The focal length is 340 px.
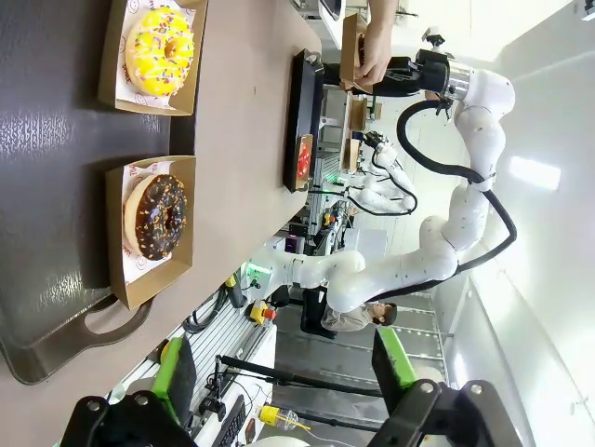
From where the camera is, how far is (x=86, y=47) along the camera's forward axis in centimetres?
22.2

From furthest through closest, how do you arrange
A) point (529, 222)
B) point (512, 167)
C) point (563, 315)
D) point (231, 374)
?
point (512, 167) → point (529, 222) → point (563, 315) → point (231, 374)

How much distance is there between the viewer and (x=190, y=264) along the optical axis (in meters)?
0.422

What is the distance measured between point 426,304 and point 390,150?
123.77 inches

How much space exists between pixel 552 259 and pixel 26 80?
2.862 meters

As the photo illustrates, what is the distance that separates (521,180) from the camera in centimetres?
267.5

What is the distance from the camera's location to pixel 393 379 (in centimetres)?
10.3

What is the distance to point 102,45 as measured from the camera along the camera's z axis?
238mm

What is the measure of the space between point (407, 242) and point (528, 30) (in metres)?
2.936

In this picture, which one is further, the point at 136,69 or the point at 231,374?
the point at 231,374

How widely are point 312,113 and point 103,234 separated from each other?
0.818m

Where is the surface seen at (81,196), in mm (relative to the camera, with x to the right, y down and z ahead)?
(-188, -30, 260)

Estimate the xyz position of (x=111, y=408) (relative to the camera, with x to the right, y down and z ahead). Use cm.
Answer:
(-5.6, 5.5, 8.4)

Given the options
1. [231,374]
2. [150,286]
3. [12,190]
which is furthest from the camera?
[231,374]

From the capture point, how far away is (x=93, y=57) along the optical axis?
23.4 centimetres

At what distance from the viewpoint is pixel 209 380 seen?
89.1 cm

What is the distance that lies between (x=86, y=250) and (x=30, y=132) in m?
0.125

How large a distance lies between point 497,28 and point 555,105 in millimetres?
1574

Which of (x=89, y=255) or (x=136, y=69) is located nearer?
(x=136, y=69)

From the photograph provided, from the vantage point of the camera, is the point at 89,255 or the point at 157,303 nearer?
the point at 89,255

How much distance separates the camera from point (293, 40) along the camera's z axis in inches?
30.99

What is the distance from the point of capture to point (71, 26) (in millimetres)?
198

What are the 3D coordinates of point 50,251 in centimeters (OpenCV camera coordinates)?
(-20.3, 1.8, 23.3)
